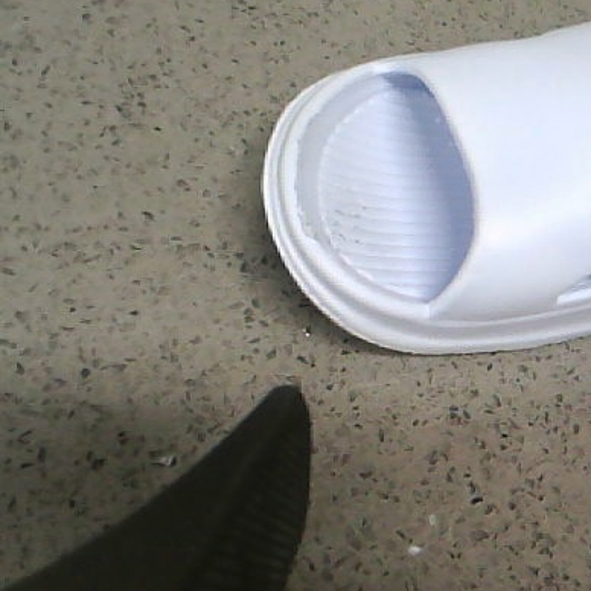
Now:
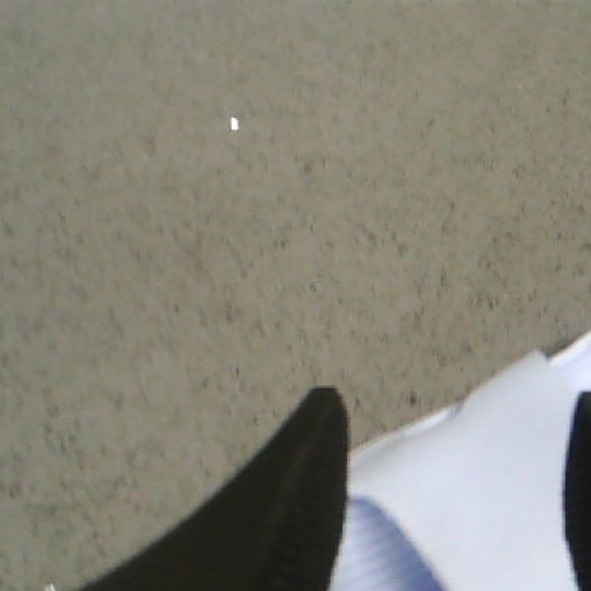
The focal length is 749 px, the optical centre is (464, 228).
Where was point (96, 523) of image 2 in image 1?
[285, 46]
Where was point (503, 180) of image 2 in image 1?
out of view
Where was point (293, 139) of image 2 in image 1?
out of view
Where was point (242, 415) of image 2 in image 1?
[432, 22]
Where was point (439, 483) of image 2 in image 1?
out of view
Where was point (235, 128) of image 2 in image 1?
out of view
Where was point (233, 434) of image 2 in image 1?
[420, 34]
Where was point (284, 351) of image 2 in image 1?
out of view
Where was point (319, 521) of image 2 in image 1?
on the gripper
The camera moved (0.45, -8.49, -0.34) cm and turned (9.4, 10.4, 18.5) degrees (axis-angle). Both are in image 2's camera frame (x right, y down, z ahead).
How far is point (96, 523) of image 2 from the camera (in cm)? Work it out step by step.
Match in image 1: (285, 46)
Lens distortion: small
Corrected for the turn = (285, 46) rotated by (-9.4, -10.4, -18.5) degrees = (108, 254)
Disparity in y = 254 - 523 = -269 px
Pixels from centre = 254 - 228 = 26 px
Depth = (focal length * move down - pixels from centre * move ahead) / disparity = (749 * (-8.49) - 26 * (-0.34)) / (-269) = (-6359.01 - (-8.84)) / (-269) = -6350.17 / (-269) = 23.6 cm
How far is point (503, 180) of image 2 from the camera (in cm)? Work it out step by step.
Match in image 1: out of view, so can't triangulate
Depth by eye ~ 43.3 cm
